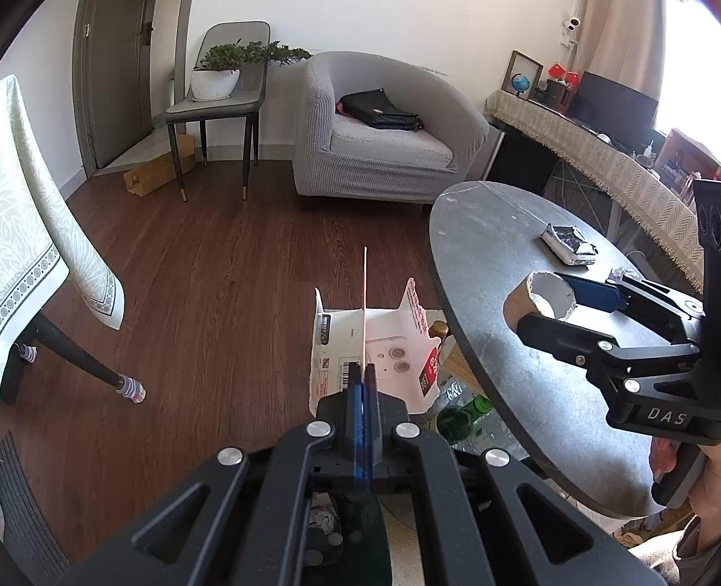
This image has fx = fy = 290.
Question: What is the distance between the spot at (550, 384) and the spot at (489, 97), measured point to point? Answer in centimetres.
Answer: It's about 179.7 cm.

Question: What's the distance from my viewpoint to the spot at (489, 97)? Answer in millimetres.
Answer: 1307 mm.

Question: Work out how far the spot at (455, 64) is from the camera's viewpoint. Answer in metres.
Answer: I'd say 1.161 m.

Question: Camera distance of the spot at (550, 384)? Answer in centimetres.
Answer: About 15.4 cm.

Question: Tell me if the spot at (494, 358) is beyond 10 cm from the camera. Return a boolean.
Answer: true

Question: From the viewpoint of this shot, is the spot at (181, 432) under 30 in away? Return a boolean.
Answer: true

